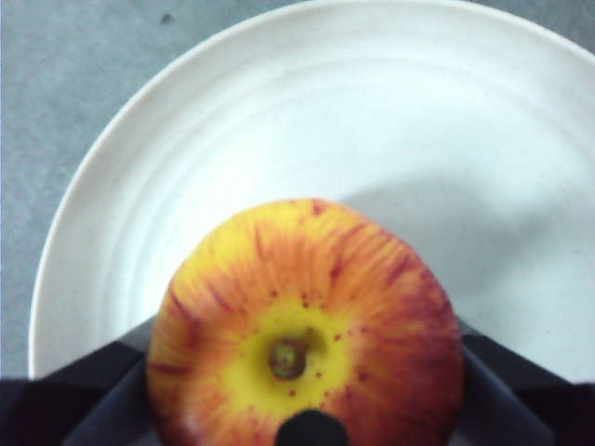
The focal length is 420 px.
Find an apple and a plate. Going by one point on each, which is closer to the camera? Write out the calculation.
Apple: pixel (300, 308), depth ~ 8.1 cm
Plate: pixel (439, 116), depth ~ 14.5 cm
Comparison: 8.1 < 14.5
Closer: apple
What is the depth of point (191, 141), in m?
0.150
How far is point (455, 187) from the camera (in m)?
0.143
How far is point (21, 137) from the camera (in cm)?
16.9
